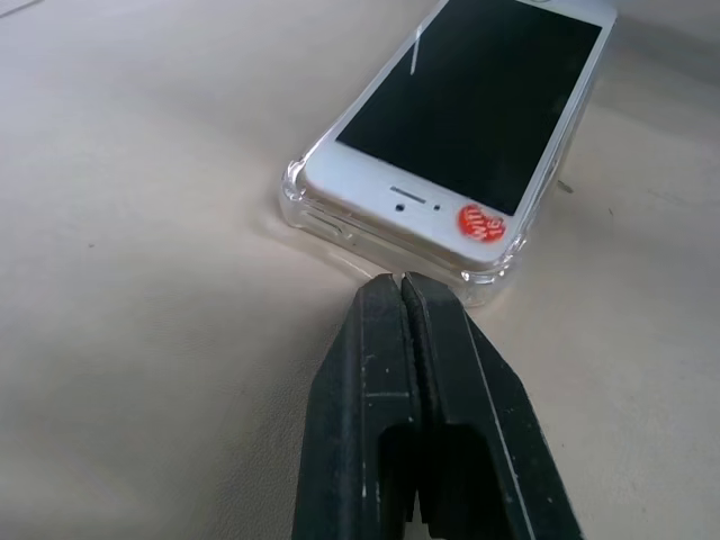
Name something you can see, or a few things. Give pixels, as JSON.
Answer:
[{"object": "clear plastic phone case", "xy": [295, 195]}]

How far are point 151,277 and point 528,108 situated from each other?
0.109 meters

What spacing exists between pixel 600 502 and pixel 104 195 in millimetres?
135

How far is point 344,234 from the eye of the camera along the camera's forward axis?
0.109 meters

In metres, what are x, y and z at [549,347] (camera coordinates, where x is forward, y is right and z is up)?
(0.103, 0.044, -0.018)

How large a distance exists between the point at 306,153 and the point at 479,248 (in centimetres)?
4.8

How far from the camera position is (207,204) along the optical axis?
0.380 ft

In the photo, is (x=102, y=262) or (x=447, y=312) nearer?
(x=447, y=312)

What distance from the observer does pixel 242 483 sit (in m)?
0.082

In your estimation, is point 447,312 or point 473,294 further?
point 473,294

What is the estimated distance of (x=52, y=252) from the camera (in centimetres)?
10.6

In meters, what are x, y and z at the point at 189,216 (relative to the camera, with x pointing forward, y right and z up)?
(0.113, -0.044, 0.014)

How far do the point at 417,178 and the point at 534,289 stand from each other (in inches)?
1.61

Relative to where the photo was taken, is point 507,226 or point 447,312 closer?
point 447,312

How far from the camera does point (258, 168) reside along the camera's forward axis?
0.123 metres

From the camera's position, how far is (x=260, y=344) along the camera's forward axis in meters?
0.097

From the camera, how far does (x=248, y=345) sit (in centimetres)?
9.7

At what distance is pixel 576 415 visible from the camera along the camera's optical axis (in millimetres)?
94
